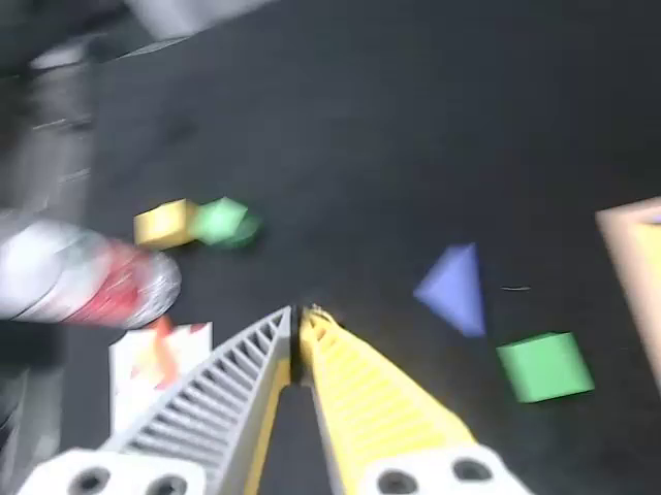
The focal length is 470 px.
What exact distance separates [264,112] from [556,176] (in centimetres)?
24.3

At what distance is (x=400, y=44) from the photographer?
0.377m

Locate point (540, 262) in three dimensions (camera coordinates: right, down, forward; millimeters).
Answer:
(145, 13, 308)

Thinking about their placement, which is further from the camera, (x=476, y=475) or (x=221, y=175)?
(x=221, y=175)

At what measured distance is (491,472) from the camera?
7.3cm

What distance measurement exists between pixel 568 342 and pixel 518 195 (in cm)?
10.0

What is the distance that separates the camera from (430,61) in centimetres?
36.4

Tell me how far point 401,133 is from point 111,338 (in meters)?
0.327

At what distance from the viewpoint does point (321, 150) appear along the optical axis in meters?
0.388

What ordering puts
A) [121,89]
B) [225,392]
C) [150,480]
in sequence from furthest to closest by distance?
1. [121,89]
2. [225,392]
3. [150,480]

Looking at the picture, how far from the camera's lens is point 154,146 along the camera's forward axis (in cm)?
46.8

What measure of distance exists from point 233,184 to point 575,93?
0.273 metres

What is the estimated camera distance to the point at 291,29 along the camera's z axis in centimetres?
42.3

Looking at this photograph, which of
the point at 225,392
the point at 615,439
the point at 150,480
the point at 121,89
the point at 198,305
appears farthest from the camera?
the point at 121,89

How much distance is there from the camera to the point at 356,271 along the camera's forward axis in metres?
0.356

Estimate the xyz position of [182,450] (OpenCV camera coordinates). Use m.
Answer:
(-0.023, 0.035, 0.080)

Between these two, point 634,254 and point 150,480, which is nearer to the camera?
point 150,480

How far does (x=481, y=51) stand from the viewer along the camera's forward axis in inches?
13.74

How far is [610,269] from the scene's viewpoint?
0.291 m

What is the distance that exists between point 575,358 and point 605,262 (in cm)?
6.2

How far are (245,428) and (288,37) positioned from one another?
400 millimetres

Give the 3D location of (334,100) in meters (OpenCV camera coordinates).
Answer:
(0.013, -0.118, 0.393)
